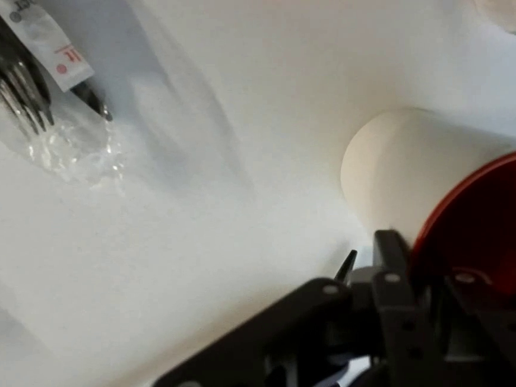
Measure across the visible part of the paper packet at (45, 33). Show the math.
True size ≈ 1.5 cm
Edges: (27, 49), (57, 23)
Size in the image = √((57 - 27)² + (49 - 23)²) = 40 px
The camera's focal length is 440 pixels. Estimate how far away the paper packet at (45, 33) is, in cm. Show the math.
Depth = focal length × true size / size in the image = 440 × 1.5 / 40 = 16.5 cm
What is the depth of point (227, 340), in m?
0.10
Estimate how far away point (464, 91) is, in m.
0.25
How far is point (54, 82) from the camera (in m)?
0.18
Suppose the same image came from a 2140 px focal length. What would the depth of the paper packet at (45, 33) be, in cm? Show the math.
Depth = focal length × true size / size in the image = 2140 × 1.5 / 40 = 80.2 cm
